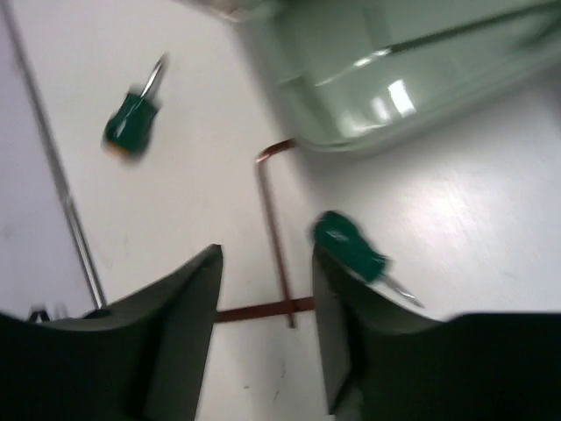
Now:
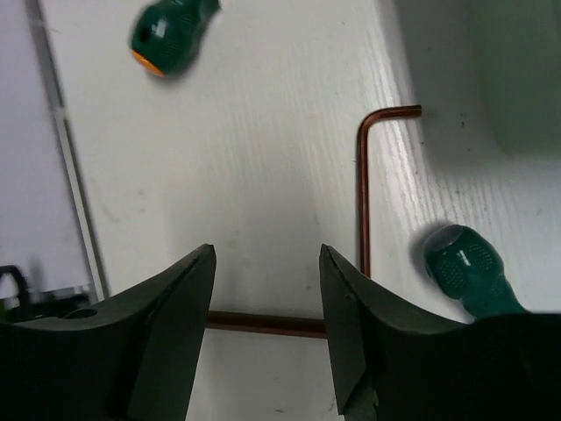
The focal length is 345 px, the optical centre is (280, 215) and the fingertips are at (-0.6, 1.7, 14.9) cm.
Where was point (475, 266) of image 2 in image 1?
[340, 232]
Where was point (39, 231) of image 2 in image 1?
[59, 282]
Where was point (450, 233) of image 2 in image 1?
[324, 215]
